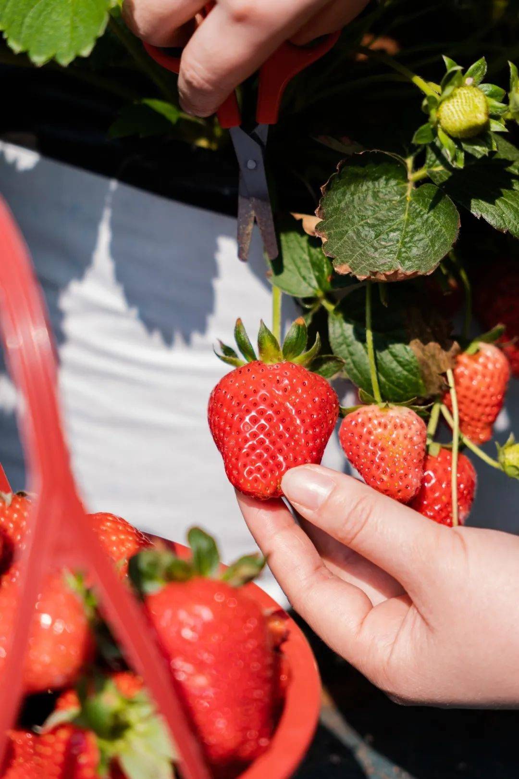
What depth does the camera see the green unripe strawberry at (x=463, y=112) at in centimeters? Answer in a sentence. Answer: The estimated depth of the green unripe strawberry at (x=463, y=112) from the camera is 39.9 centimeters.
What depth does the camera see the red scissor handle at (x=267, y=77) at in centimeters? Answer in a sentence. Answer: The estimated depth of the red scissor handle at (x=267, y=77) from the camera is 42.2 centimeters.
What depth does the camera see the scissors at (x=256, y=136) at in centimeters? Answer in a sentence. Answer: The estimated depth of the scissors at (x=256, y=136) from the camera is 44.4 centimeters.
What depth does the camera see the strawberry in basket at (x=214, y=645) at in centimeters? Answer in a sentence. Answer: The estimated depth of the strawberry in basket at (x=214, y=645) from the camera is 34.5 centimeters.
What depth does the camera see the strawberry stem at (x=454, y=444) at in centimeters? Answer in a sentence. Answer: The estimated depth of the strawberry stem at (x=454, y=444) from the camera is 45.6 centimeters.
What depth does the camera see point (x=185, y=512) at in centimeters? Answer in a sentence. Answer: The estimated depth of point (x=185, y=512) from the camera is 55.9 centimeters.
